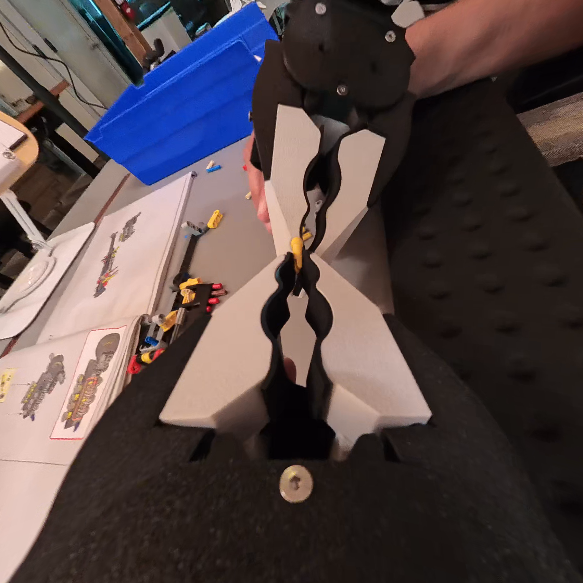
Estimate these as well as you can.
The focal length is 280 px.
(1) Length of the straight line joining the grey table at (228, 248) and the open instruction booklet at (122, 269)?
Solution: 0.167 m
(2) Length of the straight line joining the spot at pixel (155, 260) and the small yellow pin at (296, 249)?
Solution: 0.255 m
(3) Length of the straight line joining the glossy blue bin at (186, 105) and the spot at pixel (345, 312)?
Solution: 0.425 m
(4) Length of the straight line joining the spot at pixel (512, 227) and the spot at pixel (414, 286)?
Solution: 0.060 m
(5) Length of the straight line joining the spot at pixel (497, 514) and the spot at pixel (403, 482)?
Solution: 0.017 m
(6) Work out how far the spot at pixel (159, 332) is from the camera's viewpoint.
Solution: 0.248 m
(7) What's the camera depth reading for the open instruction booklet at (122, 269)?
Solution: 0.360 m
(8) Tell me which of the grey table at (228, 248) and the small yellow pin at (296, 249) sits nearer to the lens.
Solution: The small yellow pin
